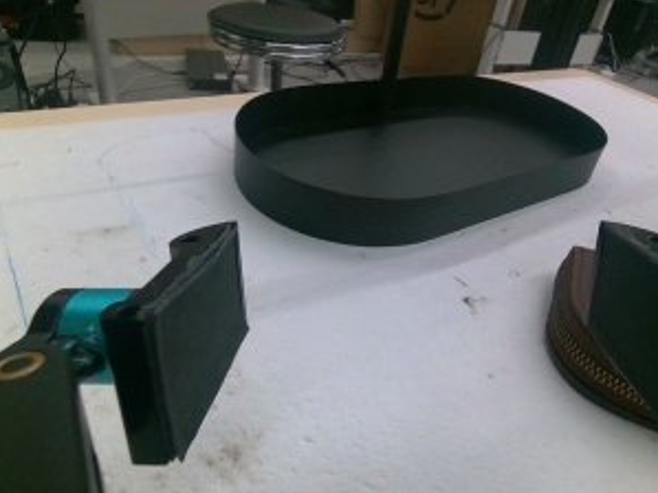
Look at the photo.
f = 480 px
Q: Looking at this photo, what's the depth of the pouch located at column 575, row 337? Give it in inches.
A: 7.6 in
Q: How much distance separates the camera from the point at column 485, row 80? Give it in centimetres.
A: 42.0 cm
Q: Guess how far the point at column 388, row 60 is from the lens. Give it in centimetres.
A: 36.5 cm
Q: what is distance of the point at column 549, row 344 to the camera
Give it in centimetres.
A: 21.0 cm
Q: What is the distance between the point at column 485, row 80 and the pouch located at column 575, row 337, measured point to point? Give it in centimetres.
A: 29.8 cm
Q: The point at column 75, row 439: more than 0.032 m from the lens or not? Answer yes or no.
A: Yes
